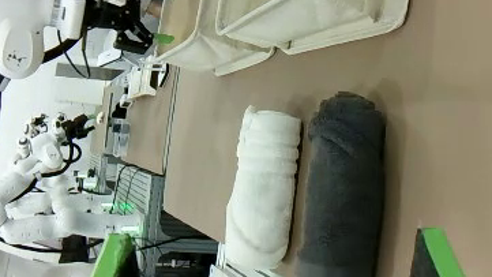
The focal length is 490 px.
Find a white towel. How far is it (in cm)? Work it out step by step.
Position in the image: (263, 190)
Endpoints: (252, 268), (272, 112)
Span in the image = √((272 - 252)² + (268 - 112)²) = 157 px
True span ≈ 20.5 cm
Distance from the camera = focal length × true span / span in the image = 490 × 20.5 / 157 = 64.0 cm
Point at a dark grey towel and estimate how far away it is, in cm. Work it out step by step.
Position in the image: (345, 133)
Endpoints: (305, 195), (384, 202)
Span in the image = √((384 - 305)² + (202 - 195)²) = 79 px
True span ≈ 8.0 cm
Distance from the camera = focal length × true span / span in the image = 490 × 8.0 / 79 = 49.6 cm
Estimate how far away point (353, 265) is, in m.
0.463
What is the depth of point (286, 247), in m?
0.638
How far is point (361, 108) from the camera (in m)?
0.495
